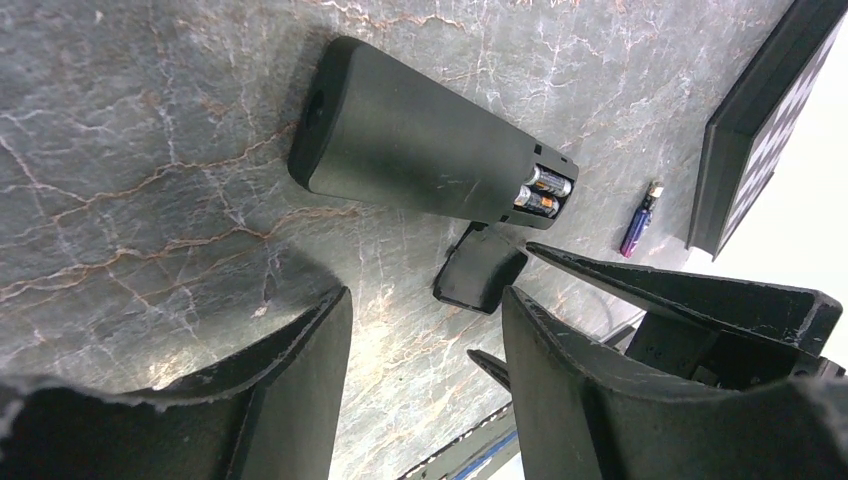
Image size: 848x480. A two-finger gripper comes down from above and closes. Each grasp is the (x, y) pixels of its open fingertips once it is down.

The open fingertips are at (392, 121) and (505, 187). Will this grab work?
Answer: No

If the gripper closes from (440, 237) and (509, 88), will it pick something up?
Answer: Yes

